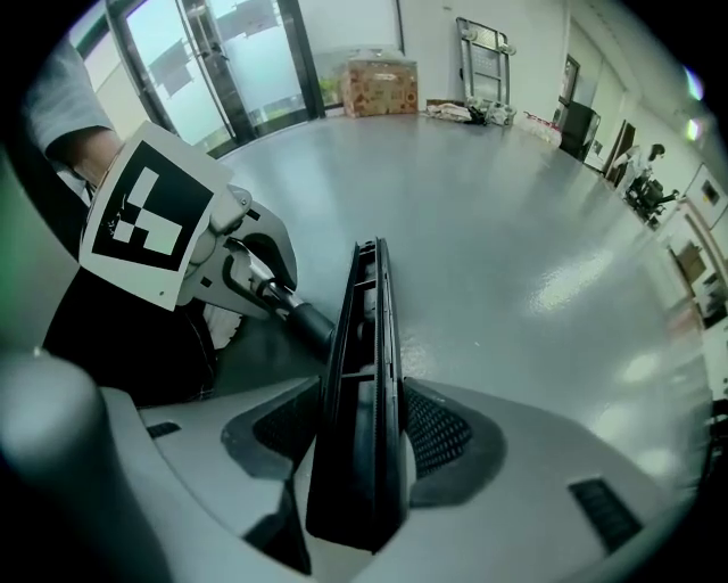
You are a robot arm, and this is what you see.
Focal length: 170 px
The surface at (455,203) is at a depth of 307 millimeters.
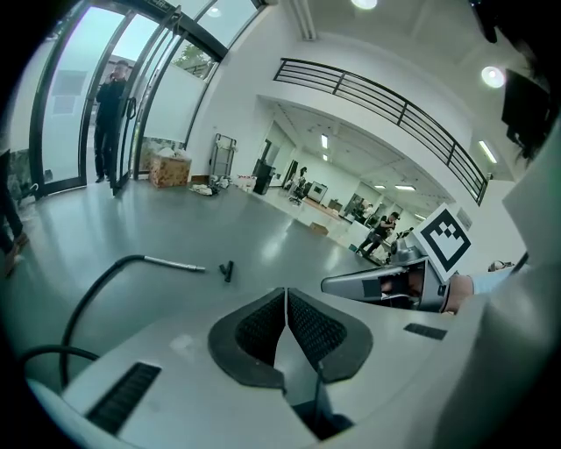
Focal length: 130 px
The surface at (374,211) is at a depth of 6309 millimeters.
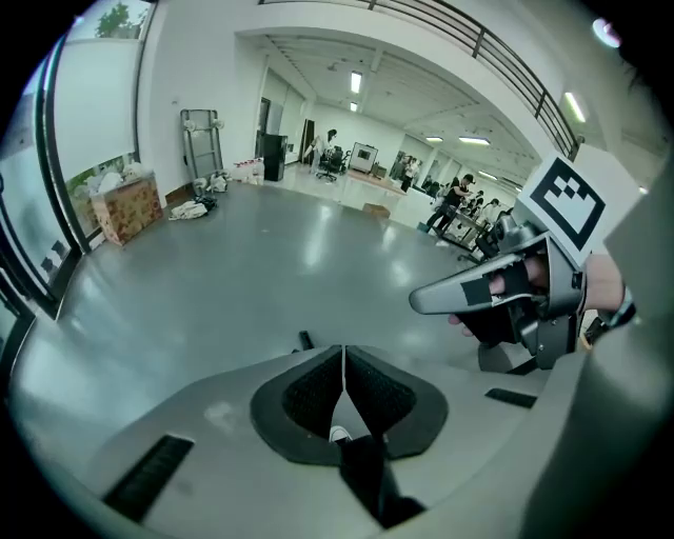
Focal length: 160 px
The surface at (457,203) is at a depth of 2805 millimeters.
